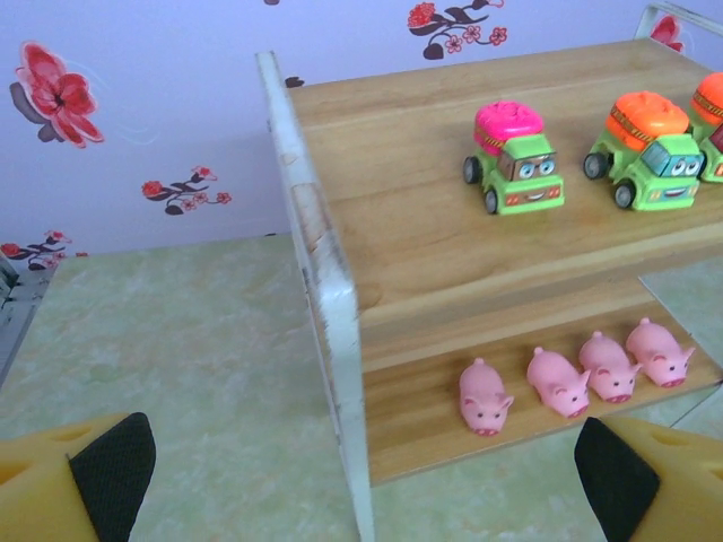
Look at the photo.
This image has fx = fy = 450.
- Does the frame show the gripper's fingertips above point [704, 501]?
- Yes
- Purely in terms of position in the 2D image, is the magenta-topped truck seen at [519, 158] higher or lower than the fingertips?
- Higher
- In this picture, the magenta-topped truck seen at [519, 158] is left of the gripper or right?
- Right
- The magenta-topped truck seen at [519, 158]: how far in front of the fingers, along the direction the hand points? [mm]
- Roughly 112 mm
